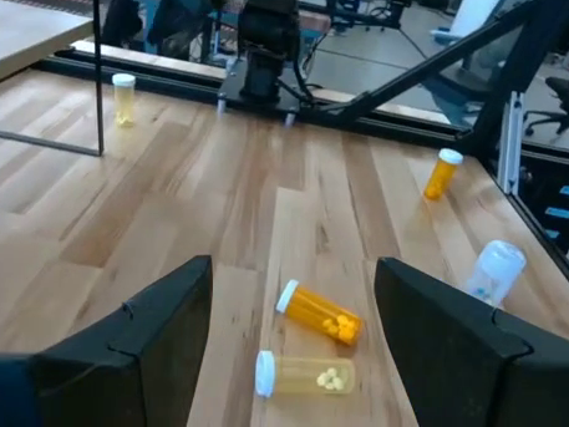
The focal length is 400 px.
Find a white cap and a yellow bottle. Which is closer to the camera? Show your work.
White cap: pixel (267, 365), depth ≈ 25.5 cm
Yellow bottle: pixel (450, 159), depth ≈ 47.2 cm
Depths: 25.5 < 47.2
Closer to the camera: white cap
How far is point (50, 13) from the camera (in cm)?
36.4
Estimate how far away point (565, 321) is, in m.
0.363
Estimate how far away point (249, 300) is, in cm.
32.2
